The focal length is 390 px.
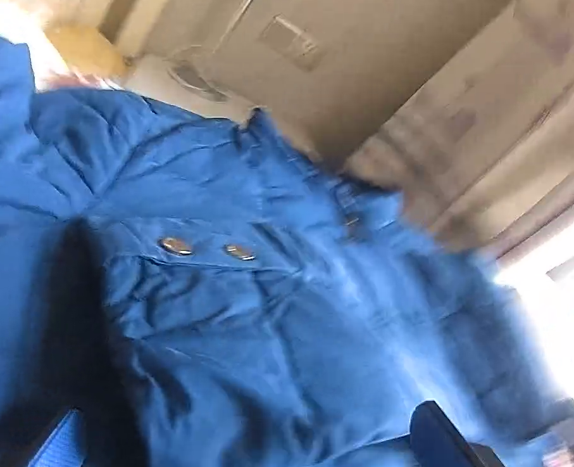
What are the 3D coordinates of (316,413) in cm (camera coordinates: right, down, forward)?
(1.2, 6.6, 13.4)

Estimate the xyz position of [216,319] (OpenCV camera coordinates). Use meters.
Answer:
(-0.028, 0.034, 0.151)

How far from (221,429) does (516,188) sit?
2.509 feet

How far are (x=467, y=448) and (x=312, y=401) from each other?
0.231ft

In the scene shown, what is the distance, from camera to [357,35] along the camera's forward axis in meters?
0.994

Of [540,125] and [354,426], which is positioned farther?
[540,125]

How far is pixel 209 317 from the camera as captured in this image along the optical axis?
149 millimetres

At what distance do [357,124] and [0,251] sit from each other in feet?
3.786

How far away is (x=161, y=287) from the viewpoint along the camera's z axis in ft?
0.481

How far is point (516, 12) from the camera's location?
0.758m

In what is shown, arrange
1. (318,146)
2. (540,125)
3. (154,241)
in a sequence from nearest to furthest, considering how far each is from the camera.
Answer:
(154,241)
(540,125)
(318,146)

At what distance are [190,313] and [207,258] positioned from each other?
31 millimetres

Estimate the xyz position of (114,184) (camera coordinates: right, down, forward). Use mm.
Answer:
(-102, -32, 219)

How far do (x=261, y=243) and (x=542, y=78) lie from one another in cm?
91.8

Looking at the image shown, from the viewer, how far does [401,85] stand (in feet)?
3.643

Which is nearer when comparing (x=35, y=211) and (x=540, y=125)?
(x=35, y=211)

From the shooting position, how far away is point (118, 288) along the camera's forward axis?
0.450ft

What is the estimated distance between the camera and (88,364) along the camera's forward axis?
137 millimetres

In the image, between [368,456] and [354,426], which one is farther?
[368,456]

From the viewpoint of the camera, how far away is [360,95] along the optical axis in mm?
1122

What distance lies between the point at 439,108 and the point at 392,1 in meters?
0.364

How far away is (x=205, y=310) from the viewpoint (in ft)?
0.494

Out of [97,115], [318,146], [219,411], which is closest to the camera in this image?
[219,411]
